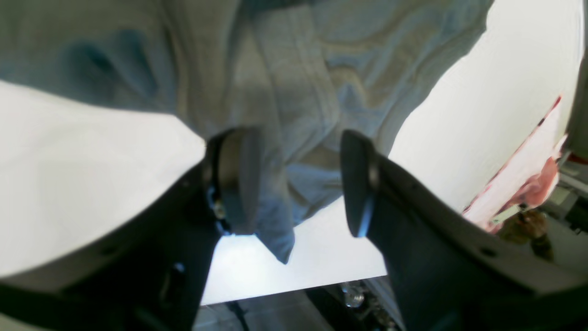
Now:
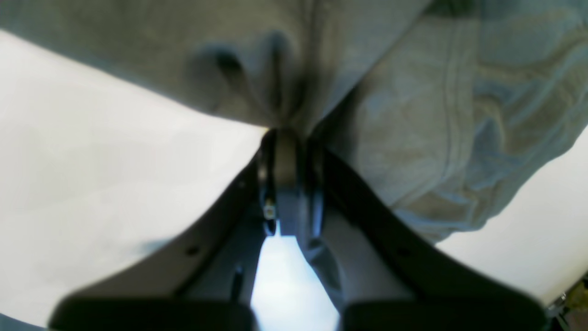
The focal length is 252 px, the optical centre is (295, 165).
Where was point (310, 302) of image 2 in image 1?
[254, 263]
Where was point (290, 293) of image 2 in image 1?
[231, 257]
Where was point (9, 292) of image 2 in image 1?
out of view
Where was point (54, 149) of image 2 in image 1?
out of view
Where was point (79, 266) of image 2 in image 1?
[15, 260]
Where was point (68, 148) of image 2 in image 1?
out of view
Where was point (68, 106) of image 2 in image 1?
out of view
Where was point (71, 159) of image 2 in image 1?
out of view
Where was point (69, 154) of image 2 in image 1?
out of view
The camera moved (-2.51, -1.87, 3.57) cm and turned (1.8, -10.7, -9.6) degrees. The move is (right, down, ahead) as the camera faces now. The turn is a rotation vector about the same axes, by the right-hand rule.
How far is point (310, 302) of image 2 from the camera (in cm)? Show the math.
Match in image 1: (254, 263)
Lens distortion: small
With the camera's turn undone = (254, 263) rotated by (-1.8, 10.7, 9.6) degrees = (285, 266)
Disparity in y = 266 − 302 = -36 px
Pixels from centre = 266 − 165 = 101 px
Depth = (focal length × move down − pixels from centre × move ahead) ÷ disparity = (252 × (-1.87) − 101 × 3.57) ÷ (-36) = (-471.24 − 360.57) ÷ (-36) = -831.81 ÷ (-36) = 23.1 cm
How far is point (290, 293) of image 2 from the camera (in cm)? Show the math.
Match in image 1: (231, 257)
Lens distortion: small
With the camera's turn undone = (231, 257) rotated by (-1.8, 10.7, 9.6) degrees = (264, 255)
Disparity in y = 255 − 293 = -38 px
Pixels from centre = 255 − 165 = 90 px
Depth = (focal length × move down − pixels from centre × move ahead) ÷ disparity = (252 × (-1.87) − 90 × 3.57) ÷ (-38) = (-471.24 − 321.3) ÷ (-38) = -792.54 ÷ (-38) = 20.9 cm
